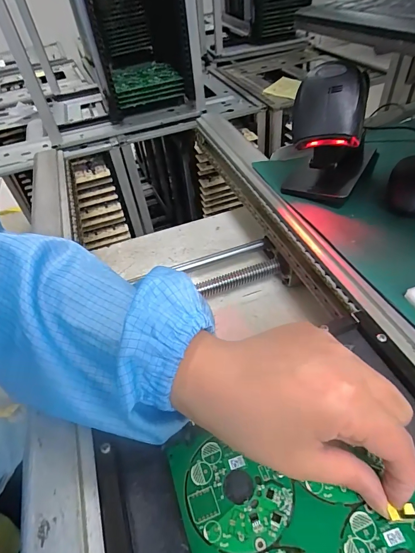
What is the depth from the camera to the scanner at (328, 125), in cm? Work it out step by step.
Edges: (344, 60), (323, 203)
Real size across the view ~ 16.2 cm
Apparent size = sqrt((344 - 323)**2 + (203 - 60)**2) = 145 px
Focal length ~ 330 px
Distance from the camera = focal length * real size / apparent size = 330 * 16.2 / 145 = 36.9 cm
